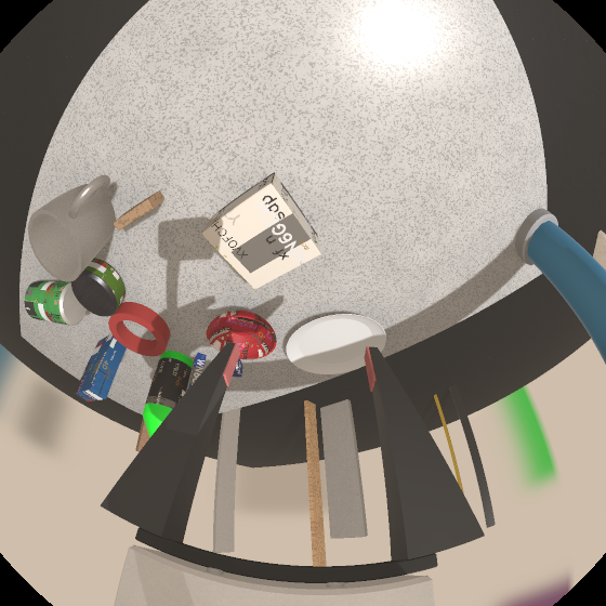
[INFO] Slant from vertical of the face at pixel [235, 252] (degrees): 90 degrees
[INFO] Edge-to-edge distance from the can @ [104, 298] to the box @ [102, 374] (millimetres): 70 mm
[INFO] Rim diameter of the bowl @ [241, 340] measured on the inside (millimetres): 89 mm
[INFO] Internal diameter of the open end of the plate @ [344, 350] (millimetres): 154 mm
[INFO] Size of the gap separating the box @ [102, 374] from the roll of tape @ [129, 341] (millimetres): 8 mm
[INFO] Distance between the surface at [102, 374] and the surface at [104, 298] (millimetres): 137 mm
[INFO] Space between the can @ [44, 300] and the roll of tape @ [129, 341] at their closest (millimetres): 46 mm
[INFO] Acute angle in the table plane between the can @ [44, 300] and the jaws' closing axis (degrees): 8 degrees
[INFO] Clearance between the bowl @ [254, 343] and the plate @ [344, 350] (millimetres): 26 mm
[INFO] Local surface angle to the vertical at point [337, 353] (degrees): 90 degrees
